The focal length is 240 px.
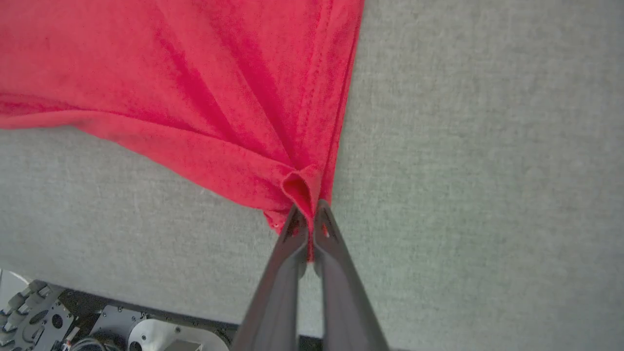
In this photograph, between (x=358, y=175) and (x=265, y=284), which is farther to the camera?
(x=358, y=175)

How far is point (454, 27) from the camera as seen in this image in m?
0.097

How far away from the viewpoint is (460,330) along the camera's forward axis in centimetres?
11.4

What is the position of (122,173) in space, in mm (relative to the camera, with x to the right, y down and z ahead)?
(-101, -1, 127)

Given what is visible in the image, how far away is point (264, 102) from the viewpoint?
107mm

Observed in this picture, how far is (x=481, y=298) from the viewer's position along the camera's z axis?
0.360ft

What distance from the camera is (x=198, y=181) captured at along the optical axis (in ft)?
0.382

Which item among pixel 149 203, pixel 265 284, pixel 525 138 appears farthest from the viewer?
pixel 149 203

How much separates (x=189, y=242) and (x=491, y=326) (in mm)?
157

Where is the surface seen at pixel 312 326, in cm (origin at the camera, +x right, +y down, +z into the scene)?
(0.1, 8.5, 13.3)

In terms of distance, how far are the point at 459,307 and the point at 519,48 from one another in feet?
0.386

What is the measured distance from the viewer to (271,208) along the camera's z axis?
0.112 metres

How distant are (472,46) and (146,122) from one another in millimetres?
149

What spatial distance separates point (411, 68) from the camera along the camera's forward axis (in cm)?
10.1

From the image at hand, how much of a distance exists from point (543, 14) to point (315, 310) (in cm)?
17.2

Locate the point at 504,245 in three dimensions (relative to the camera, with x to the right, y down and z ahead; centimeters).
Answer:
(8.6, 3.1, 10.4)

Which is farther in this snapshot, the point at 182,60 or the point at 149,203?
the point at 149,203

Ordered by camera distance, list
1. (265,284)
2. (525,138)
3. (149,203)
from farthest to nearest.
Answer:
(149,203) → (525,138) → (265,284)

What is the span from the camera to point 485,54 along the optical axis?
0.097m

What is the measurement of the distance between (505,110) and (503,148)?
16 millimetres

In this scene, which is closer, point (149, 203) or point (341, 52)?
point (341, 52)

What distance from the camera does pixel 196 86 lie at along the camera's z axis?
0.109 meters
